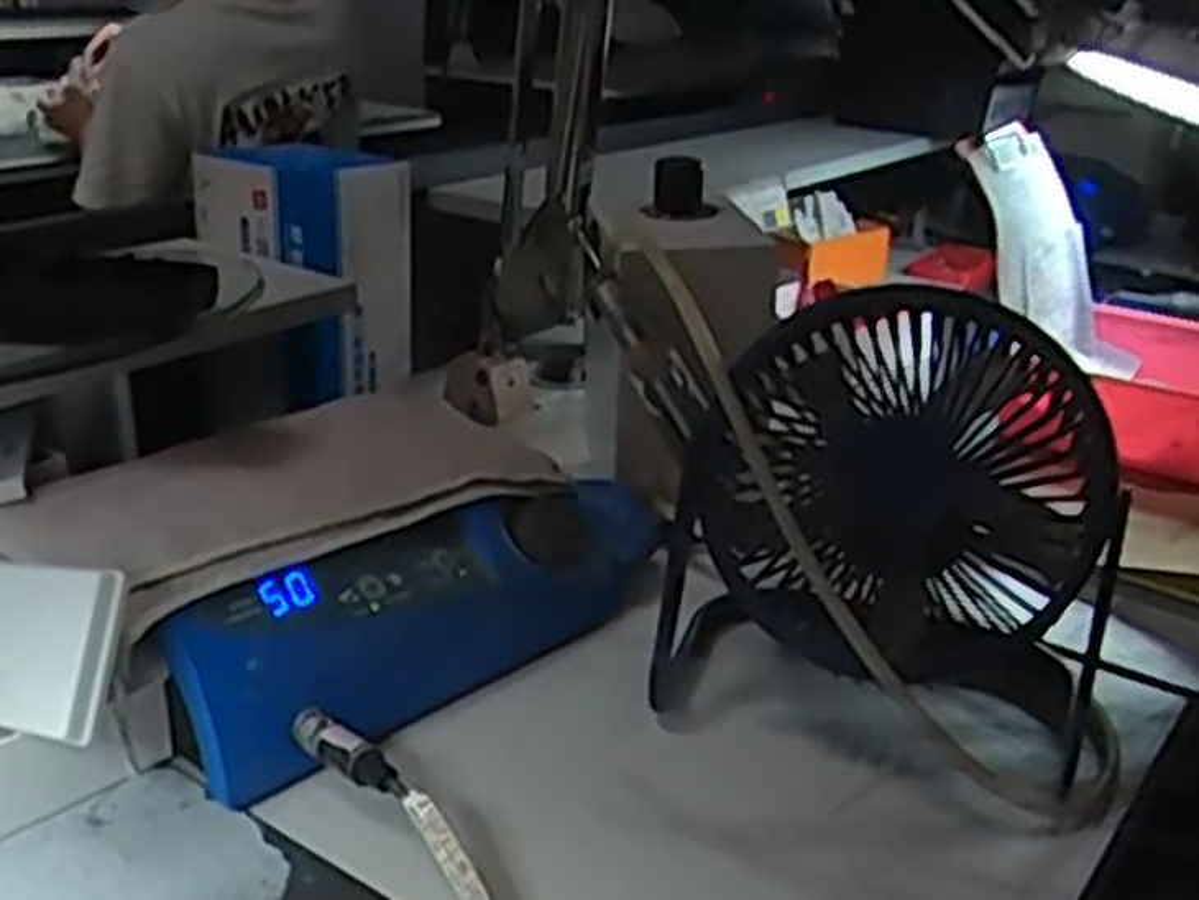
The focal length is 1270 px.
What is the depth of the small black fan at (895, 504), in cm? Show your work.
Edges: (773, 326), (1070, 784)
Real size: about 23.5 cm
Size in the image = sqrt((1070 - 773)^2 + (784 - 326)^2) = 546 px
Depth = focal length * real size / size in the image = 1270 * 23.5 / 546 = 54.7 cm
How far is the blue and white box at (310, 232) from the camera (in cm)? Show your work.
Edges: (300, 143), (300, 409)
Real size: about 16.3 cm
Size in the image = 409 - 143 = 266 px
Depth = focal length * real size / size in the image = 1270 * 16.3 / 266 = 77.8 cm
